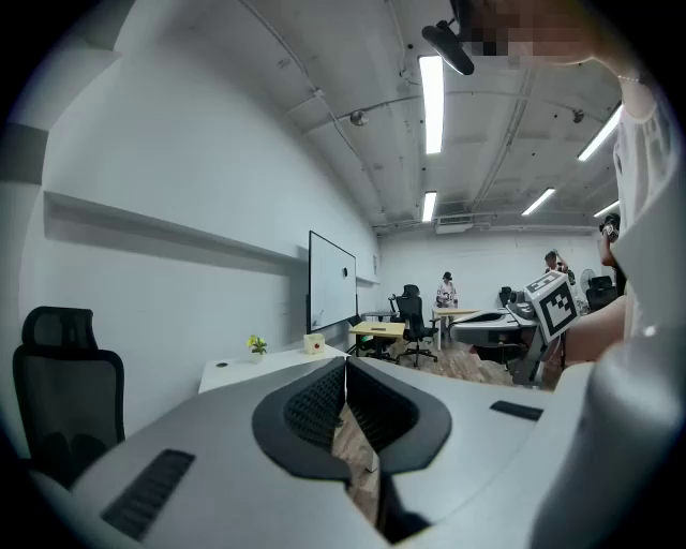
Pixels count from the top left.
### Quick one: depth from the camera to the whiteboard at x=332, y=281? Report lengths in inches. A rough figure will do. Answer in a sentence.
Measured from the camera, the whiteboard at x=332, y=281 is 69 inches away.

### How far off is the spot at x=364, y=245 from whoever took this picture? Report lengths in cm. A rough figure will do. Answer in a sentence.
Seen from the camera, the spot at x=364, y=245 lies at a depth of 381 centimeters.

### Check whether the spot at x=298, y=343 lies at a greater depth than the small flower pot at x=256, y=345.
yep

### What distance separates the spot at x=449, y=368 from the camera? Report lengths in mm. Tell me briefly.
The spot at x=449, y=368 sits 2004 millimeters from the camera.

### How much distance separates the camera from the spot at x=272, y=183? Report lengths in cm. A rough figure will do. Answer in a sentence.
Relative to the camera, the spot at x=272, y=183 sits at a depth of 120 centimeters.

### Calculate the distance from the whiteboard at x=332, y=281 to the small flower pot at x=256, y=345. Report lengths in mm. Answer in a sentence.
In the real scene, the whiteboard at x=332, y=281 and the small flower pot at x=256, y=345 are separated by 1097 millimeters, point to point.

